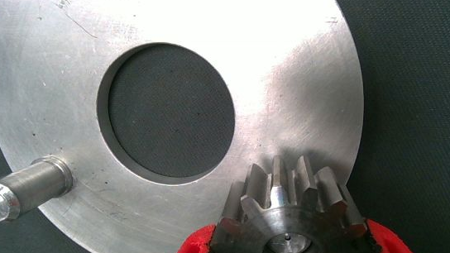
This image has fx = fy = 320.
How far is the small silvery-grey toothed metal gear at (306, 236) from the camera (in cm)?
8.3
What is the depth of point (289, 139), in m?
0.109
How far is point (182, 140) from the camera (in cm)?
11.9
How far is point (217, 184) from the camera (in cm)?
11.6
